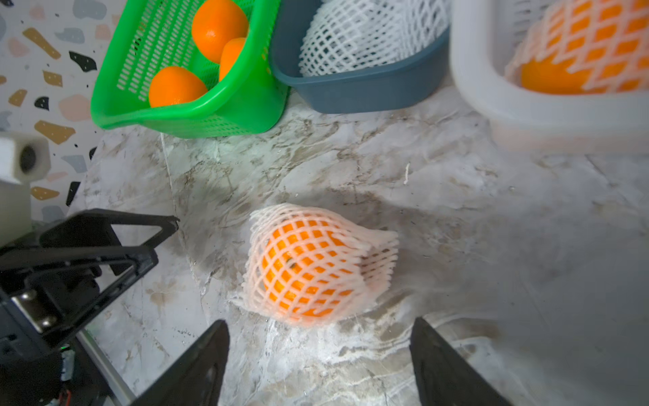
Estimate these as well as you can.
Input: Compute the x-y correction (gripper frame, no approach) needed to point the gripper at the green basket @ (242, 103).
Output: It's 8 centimetres left and 7 centimetres up.
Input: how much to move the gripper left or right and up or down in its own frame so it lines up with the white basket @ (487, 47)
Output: It's 7 centimetres right and 10 centimetres up.
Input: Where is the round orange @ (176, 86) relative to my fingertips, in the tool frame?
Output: Move the gripper 18 centimetres left, 8 centimetres up and 25 centimetres forward.
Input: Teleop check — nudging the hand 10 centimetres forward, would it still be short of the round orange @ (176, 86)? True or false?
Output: true
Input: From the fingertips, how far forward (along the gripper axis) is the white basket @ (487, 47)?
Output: Still 5 centimetres.
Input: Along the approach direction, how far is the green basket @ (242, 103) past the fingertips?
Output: Roughly 17 centimetres.
